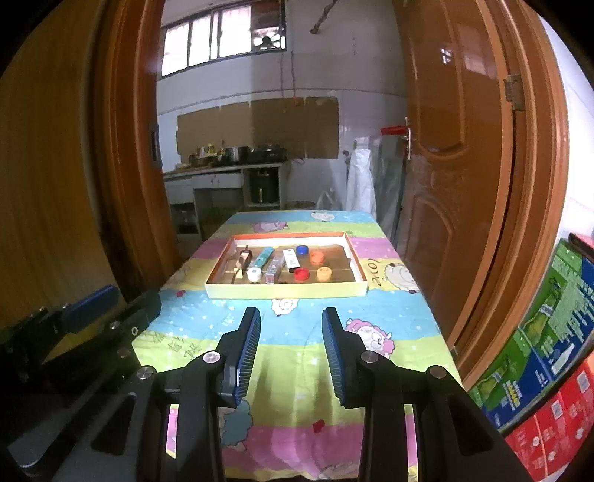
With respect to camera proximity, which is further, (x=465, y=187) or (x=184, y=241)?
(x=184, y=241)

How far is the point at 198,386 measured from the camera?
6.2 cm

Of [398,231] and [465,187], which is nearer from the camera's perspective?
[465,187]

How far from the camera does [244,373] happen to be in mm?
78

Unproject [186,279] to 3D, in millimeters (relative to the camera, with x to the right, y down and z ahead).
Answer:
(-237, 56, 471)

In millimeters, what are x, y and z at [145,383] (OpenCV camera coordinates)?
(-52, 45, 58)

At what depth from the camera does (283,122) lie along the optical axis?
2059 millimetres

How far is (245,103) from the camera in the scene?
1983 mm

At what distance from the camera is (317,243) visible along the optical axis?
0.596 meters

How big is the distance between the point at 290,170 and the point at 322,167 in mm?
332

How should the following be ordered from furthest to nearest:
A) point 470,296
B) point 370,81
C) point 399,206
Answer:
point 370,81
point 399,206
point 470,296

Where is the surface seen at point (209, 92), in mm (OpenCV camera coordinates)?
(-904, -1771, 1932)

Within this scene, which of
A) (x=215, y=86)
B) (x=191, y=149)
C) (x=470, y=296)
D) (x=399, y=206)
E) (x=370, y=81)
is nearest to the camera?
(x=470, y=296)

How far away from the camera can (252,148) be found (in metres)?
2.202

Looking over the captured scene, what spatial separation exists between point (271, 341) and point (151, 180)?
1.305ft

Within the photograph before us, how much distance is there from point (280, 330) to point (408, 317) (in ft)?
0.714

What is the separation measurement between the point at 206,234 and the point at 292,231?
169.5cm

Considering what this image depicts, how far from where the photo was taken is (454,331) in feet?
1.939

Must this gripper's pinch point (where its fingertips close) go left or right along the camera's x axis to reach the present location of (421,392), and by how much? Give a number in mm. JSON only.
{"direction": "right", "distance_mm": 45}

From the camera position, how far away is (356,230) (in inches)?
27.07

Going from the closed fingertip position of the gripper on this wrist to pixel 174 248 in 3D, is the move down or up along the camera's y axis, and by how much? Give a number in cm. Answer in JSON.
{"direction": "up", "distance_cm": 5.0}

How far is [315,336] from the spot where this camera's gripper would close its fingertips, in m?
0.218

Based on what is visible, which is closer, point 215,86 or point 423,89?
point 423,89

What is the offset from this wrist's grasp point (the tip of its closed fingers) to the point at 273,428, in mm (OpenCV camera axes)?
(-23, 156, 70)

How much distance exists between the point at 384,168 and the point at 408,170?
1066 millimetres

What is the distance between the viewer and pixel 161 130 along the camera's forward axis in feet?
7.041

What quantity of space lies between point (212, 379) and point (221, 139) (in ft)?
8.452
